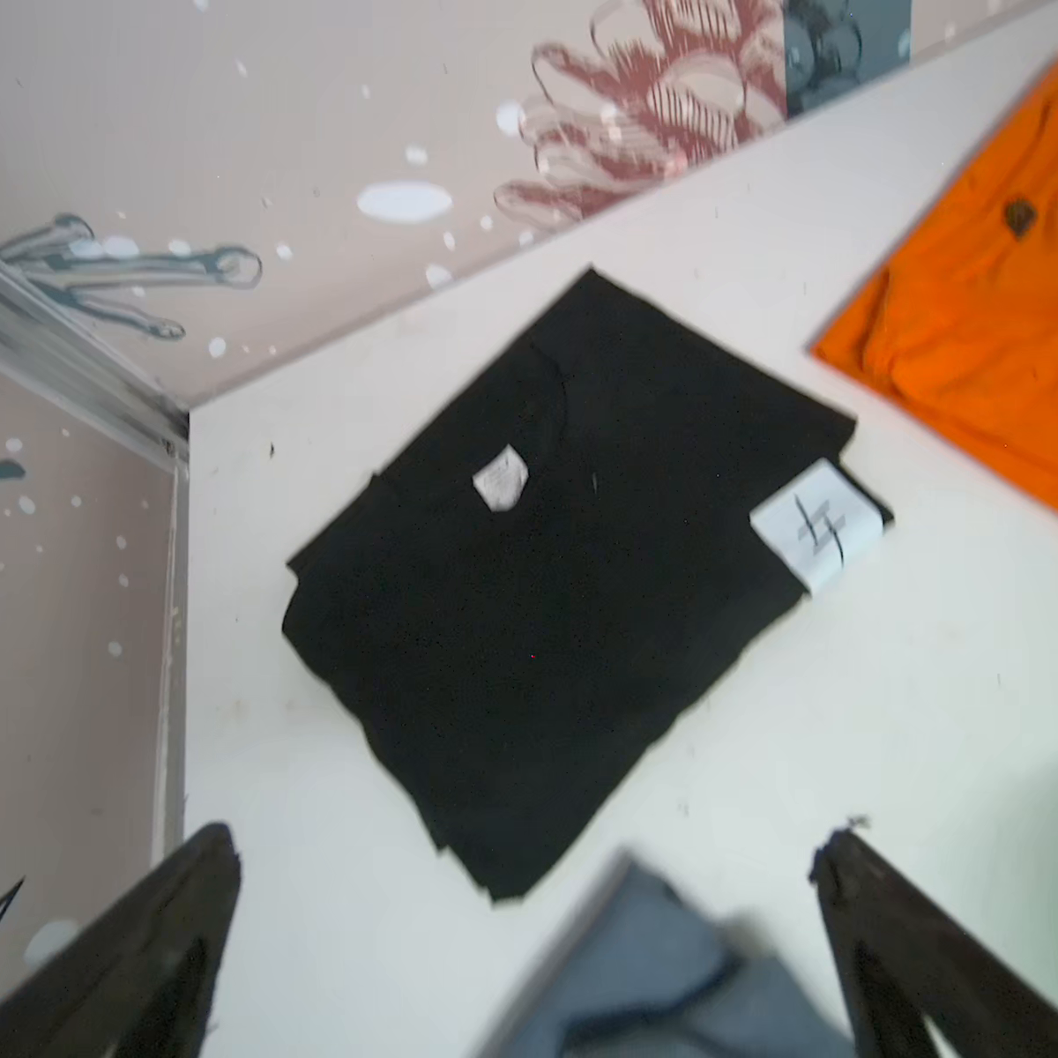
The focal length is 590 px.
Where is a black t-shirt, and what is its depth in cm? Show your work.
Location: (516, 641)
Endpoints: (378, 759), (744, 363)
Span in the image = sqrt((744 - 378)**2 + (759 - 363)**2) = 539 px
Actual span ~ 28.9 cm
Distance = focal length * actual span / span in the image = 590 * 28.9 / 539 = 31.6 cm
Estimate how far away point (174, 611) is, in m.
0.46
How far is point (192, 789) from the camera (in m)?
0.35
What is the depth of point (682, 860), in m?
0.26
